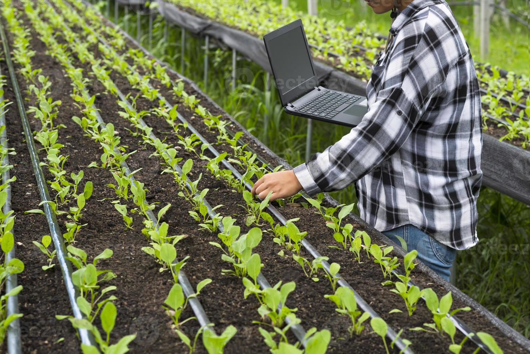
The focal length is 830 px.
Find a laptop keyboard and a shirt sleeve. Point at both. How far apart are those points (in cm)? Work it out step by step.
Laptop keyboard: pixel (327, 104), depth ≈ 225.0 cm
Shirt sleeve: pixel (380, 121), depth ≈ 178.4 cm
Difference in the image plane ≈ 11.0 cm
Depth difference = 225.0 − 178.4 = 46.6 cm
Distance = √(difference in the image plane² + depth difference²) = √(11.0² + 46.6²) = 47.9 cm
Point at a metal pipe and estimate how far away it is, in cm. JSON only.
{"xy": [206, 60], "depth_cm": 466.9}
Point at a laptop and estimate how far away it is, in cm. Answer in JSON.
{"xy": [307, 81], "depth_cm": 234.7}
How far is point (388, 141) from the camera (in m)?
1.797
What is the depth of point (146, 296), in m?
1.675
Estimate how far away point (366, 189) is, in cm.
200.9
